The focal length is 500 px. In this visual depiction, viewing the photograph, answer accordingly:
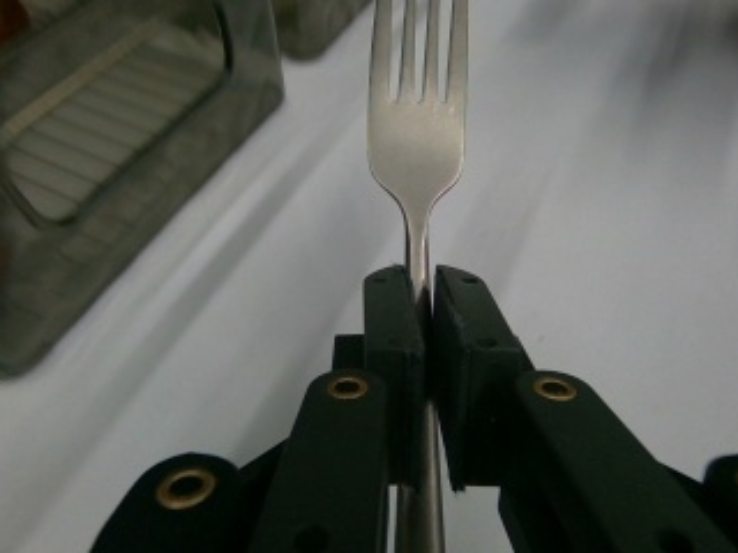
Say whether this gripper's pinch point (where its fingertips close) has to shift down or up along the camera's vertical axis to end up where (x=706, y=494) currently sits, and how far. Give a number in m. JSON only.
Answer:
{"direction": "down", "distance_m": 0.017}

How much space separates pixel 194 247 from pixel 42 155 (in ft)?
0.26

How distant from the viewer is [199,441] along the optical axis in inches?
5.43

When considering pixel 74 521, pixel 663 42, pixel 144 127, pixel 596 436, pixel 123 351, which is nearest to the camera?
pixel 596 436

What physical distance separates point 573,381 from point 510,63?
208 millimetres

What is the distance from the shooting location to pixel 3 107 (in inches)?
4.25

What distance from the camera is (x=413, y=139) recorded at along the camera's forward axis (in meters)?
0.13

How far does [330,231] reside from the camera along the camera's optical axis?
18.0cm

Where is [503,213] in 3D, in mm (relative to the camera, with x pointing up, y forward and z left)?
(24, 187, -50)

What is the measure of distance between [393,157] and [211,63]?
0.482 feet

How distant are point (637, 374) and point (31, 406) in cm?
17.9

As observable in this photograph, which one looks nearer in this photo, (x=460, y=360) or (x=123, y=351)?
(x=460, y=360)

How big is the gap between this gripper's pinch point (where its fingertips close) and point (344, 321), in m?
0.05

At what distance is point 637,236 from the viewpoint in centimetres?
18.2

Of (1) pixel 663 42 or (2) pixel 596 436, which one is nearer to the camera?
(2) pixel 596 436

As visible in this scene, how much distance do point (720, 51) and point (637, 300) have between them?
0.17 metres

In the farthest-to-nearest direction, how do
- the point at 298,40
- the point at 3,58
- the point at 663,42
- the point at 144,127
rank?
the point at 663,42, the point at 298,40, the point at 144,127, the point at 3,58

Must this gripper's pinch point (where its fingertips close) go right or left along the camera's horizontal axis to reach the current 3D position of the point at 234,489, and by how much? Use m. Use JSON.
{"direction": "left", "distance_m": 0.026}

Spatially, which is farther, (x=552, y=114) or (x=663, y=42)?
(x=663, y=42)

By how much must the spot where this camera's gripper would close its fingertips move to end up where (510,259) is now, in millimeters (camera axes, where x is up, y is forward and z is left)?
(14, 62, -39)

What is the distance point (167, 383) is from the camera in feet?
0.48

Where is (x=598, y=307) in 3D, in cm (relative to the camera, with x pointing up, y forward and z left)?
(-1.0, 16.5, -7.6)

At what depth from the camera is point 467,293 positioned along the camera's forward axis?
94 millimetres

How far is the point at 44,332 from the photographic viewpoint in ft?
0.47

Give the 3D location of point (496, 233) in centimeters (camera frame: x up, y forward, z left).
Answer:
(1.5, 18.1, -4.6)

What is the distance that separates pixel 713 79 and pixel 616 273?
0.449 ft

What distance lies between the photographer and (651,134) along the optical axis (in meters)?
0.21
